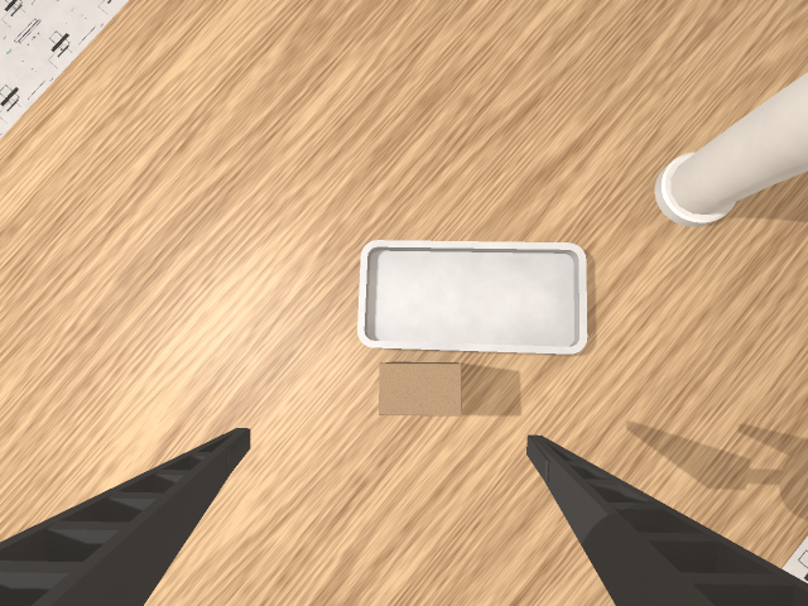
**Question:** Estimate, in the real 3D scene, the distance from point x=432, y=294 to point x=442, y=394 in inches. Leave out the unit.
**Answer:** 6.3

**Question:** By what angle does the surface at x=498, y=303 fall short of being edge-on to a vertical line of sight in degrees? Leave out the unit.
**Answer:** 90

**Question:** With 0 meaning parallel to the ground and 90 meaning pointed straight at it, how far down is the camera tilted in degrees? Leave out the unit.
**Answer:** 82

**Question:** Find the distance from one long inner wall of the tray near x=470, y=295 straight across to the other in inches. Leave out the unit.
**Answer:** 4.6

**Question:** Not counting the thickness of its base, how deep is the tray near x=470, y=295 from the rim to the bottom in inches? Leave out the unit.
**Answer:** 0.8

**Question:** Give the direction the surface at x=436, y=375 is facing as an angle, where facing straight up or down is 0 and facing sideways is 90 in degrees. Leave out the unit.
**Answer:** 0

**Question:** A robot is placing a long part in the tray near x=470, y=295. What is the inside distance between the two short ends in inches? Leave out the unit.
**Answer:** 10.0

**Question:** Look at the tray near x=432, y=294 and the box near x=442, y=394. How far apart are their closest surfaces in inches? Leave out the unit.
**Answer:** 0.6

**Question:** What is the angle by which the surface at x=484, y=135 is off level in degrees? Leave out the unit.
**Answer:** 0

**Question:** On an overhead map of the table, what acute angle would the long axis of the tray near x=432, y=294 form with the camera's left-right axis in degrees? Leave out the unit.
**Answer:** 2

